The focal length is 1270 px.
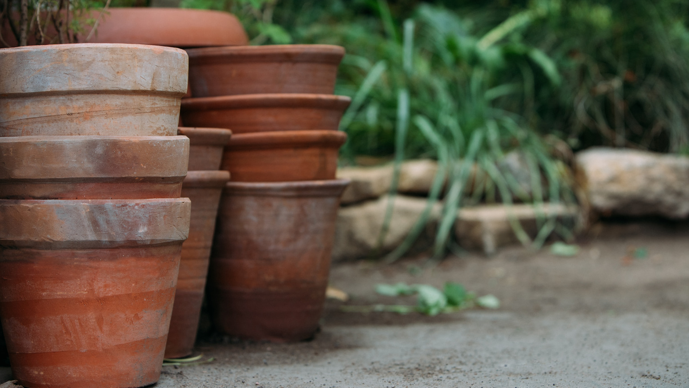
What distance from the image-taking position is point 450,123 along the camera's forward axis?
7766mm

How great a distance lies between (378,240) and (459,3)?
14.4 feet

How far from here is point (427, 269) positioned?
7249mm

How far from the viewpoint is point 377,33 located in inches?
414

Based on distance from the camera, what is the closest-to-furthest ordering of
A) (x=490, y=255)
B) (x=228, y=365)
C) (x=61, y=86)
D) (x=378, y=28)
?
(x=61, y=86)
(x=228, y=365)
(x=490, y=255)
(x=378, y=28)

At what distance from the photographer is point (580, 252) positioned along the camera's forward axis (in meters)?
7.38

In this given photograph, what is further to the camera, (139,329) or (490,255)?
(490,255)

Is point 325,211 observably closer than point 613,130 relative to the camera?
Yes

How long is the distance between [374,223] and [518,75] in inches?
89.6

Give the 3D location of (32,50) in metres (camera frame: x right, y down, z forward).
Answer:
(-0.71, -0.33, 2.88)

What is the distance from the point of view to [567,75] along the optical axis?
28.1 ft

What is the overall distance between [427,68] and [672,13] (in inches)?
70.6

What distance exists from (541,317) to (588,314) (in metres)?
0.20

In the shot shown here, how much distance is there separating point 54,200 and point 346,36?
6215 millimetres

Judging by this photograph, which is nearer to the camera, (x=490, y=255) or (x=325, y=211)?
(x=325, y=211)

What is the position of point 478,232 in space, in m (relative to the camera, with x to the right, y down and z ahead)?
(0.78, 0.23, 7.41)

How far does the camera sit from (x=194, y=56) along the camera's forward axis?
4.26m

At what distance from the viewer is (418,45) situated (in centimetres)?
941

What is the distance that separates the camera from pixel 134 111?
119 inches

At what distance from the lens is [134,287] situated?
3049 millimetres

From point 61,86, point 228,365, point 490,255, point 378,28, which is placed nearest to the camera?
point 61,86

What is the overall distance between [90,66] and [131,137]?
0.19 meters

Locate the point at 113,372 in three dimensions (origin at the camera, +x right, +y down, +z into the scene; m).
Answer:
(-0.55, 0.43, 3.05)
